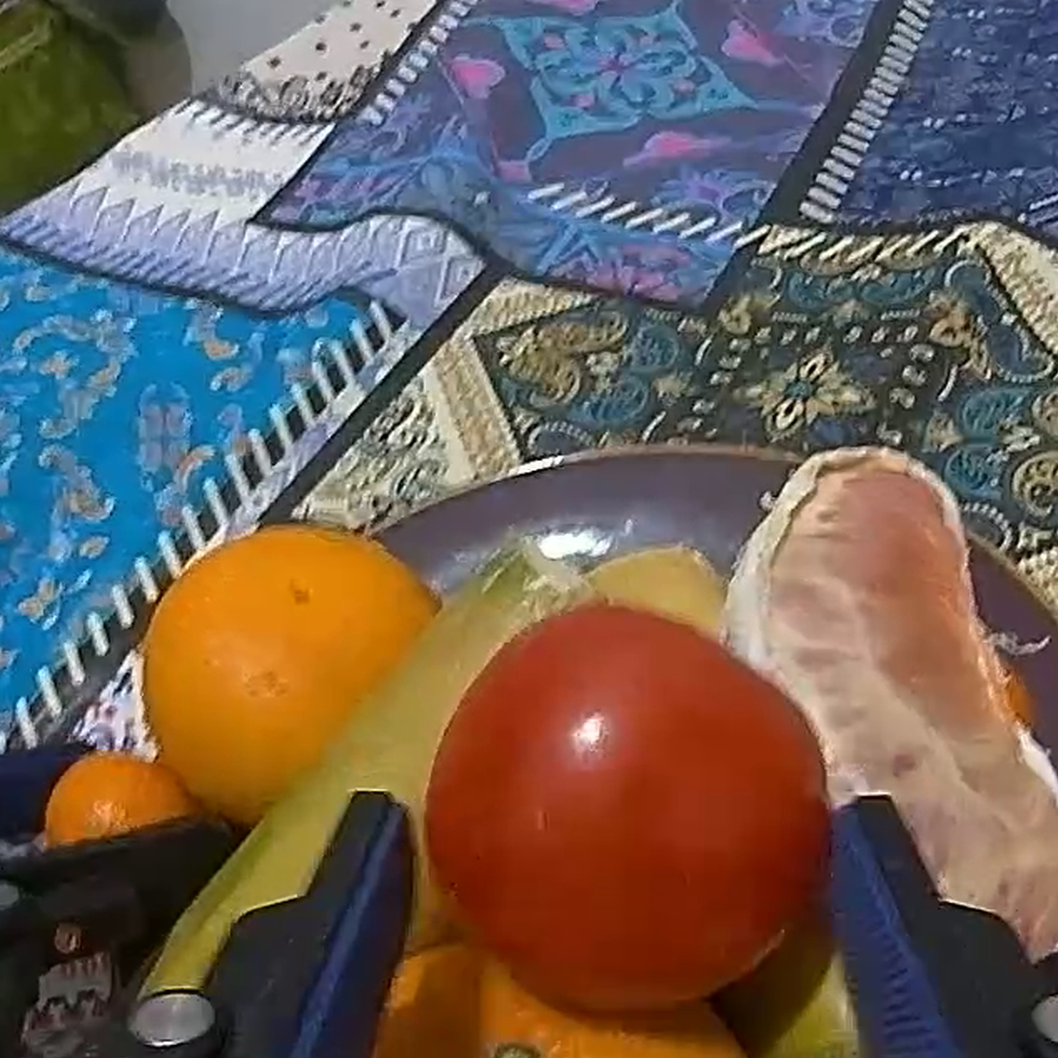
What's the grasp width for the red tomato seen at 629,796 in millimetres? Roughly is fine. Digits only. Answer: 45
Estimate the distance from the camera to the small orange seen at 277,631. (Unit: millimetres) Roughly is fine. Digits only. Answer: 177
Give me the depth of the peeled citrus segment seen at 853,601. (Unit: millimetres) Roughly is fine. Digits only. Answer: 154
